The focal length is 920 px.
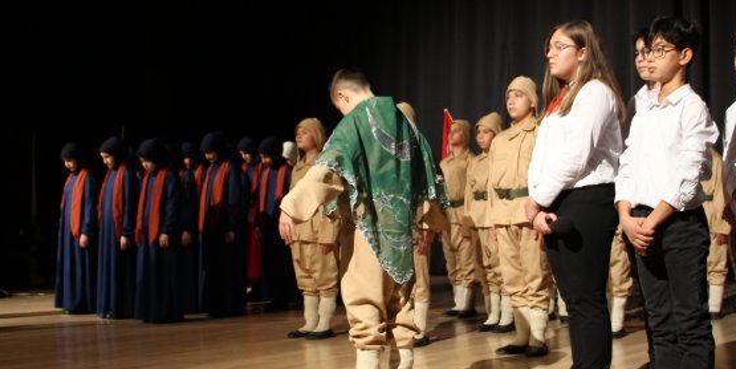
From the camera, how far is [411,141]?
11.6ft

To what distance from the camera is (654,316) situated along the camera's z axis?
2.82 metres

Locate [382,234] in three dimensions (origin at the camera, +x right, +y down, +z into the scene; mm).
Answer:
(55, 184, 3386)

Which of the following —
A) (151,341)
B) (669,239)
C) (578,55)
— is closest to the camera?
(669,239)

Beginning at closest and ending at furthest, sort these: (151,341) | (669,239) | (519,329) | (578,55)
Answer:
(669,239), (578,55), (519,329), (151,341)

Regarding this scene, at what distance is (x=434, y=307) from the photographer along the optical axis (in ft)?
25.1

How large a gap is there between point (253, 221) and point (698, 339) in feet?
18.5

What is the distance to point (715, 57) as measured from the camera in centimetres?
820

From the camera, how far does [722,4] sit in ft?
26.9

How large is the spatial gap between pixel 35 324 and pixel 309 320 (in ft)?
8.20

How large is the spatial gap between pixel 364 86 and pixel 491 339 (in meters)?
2.41

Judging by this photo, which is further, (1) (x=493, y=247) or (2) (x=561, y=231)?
(1) (x=493, y=247)

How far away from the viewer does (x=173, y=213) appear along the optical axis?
7.03m

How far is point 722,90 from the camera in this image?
814 cm

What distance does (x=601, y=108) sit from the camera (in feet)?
10.4

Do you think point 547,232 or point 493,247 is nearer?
point 547,232

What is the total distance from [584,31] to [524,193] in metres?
1.75

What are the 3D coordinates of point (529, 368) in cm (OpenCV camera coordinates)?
(78, 88, 437)

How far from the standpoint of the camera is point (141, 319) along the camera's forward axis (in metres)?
7.04

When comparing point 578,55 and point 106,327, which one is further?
point 106,327

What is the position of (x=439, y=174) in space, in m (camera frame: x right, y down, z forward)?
(0.29, -0.04, 3.72)

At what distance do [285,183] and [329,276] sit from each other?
2.22m

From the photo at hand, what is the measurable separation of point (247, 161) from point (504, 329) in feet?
11.5
